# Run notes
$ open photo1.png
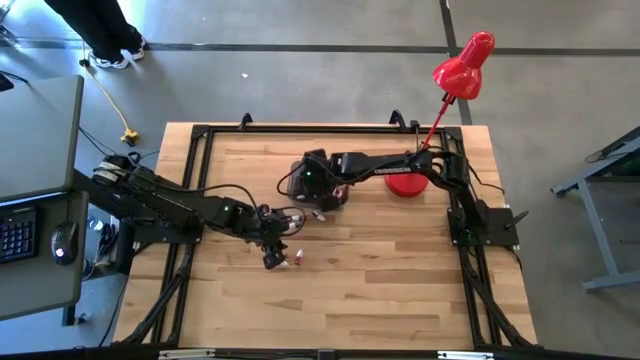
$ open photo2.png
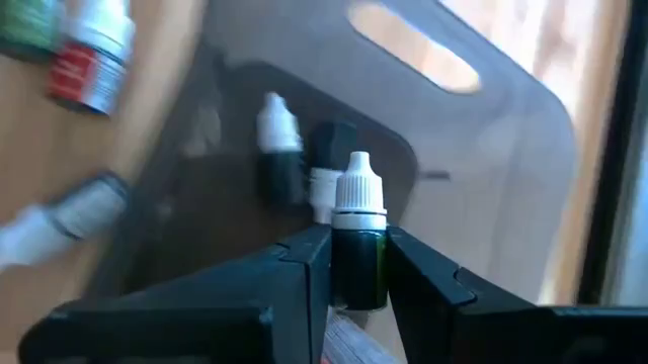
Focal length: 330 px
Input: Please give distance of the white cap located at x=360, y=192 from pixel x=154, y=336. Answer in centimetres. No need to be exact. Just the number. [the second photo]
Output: 7
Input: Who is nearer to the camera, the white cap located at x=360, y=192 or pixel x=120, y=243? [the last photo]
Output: white cap located at x=360, y=192
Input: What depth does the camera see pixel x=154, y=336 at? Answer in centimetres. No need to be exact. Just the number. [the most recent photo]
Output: 4
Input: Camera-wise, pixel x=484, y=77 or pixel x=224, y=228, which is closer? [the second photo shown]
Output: pixel x=224, y=228
